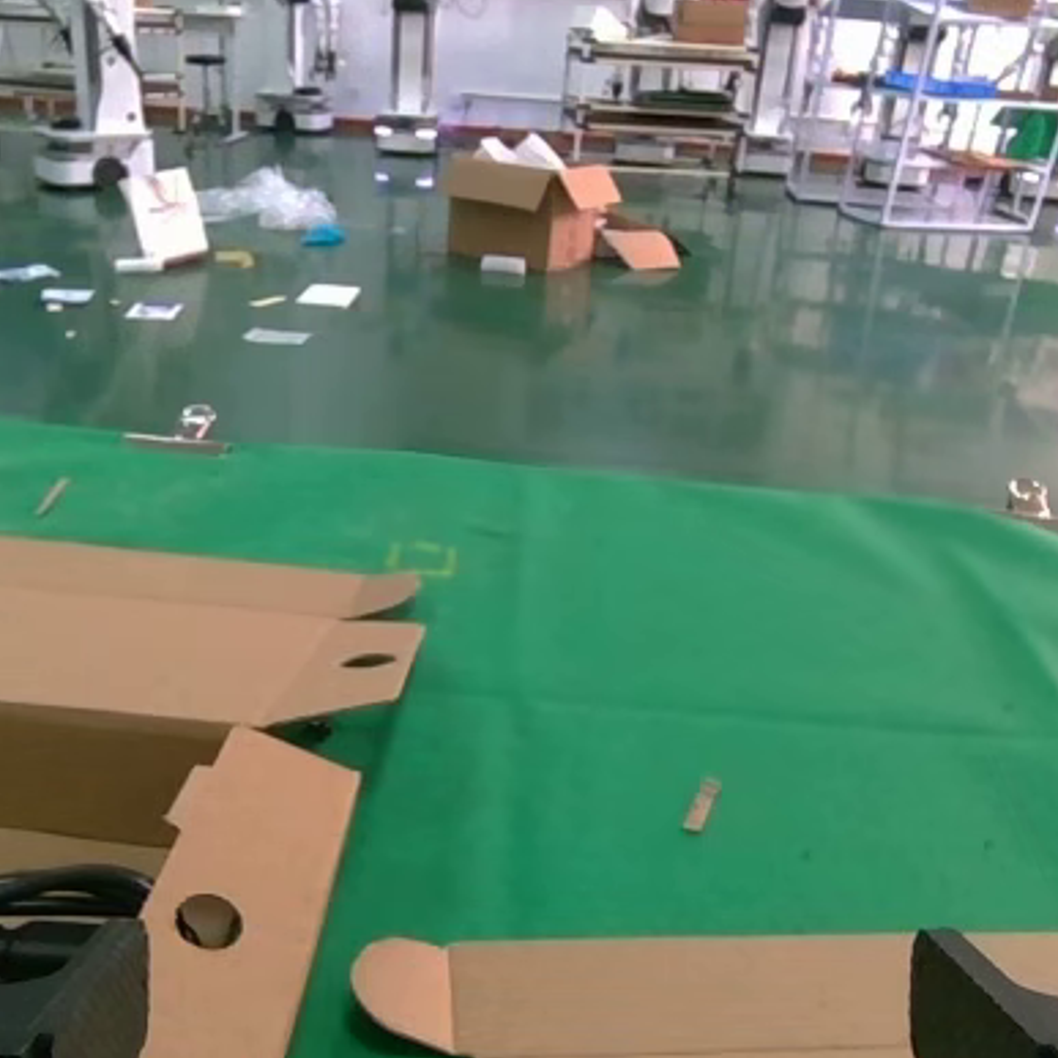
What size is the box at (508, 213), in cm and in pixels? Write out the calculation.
Physical span: about 57.7 cm
Opposite edges: (449, 208), (596, 221)
Span in pixels = sqrt((596 - 449)^2 + (221 - 208)^2) = 148 px
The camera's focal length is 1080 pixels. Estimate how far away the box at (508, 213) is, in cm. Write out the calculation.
Depth = focal length * physical span / span in pixels = 1080 * 57.7 / 148 = 421.1 cm
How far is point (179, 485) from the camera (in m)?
0.697
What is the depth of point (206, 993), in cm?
28.4
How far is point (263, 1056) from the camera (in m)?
0.274
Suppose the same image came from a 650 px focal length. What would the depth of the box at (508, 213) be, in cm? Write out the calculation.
Depth = focal length * physical span / span in pixels = 650 * 57.7 / 148 = 253.4 cm
